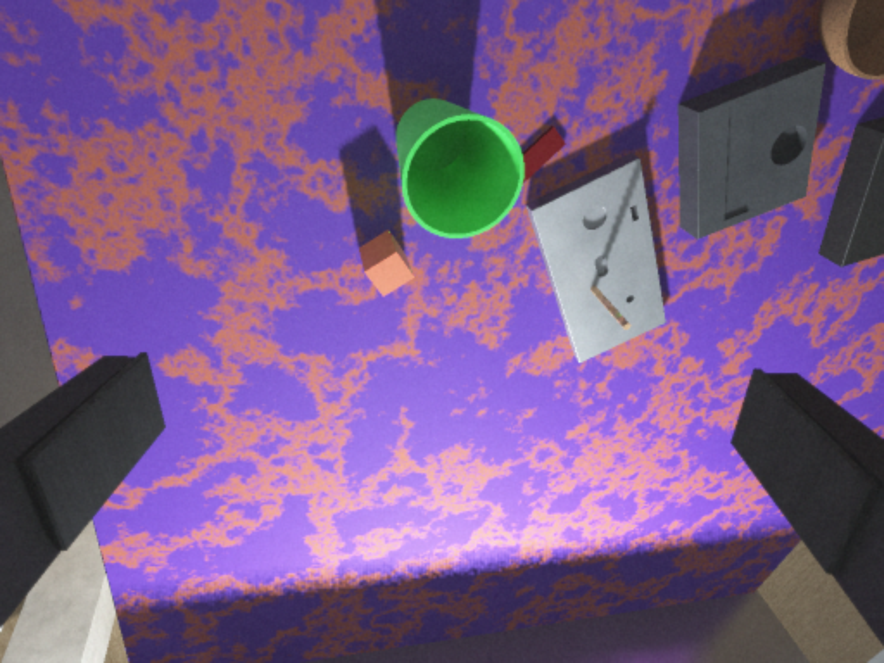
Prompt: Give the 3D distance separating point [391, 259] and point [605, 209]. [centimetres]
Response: 20.5

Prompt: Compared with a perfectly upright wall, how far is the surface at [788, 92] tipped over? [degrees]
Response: 90

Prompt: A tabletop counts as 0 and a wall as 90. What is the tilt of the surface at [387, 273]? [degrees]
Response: 0

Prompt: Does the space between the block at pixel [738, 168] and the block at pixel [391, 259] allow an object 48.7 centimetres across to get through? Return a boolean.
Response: False

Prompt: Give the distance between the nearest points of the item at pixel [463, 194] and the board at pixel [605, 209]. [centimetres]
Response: 7.6

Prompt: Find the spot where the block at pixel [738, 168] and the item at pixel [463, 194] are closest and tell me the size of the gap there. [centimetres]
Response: 18.3

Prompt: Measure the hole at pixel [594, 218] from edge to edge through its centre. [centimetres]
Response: 2.4

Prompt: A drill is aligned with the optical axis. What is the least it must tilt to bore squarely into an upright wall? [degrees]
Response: 52

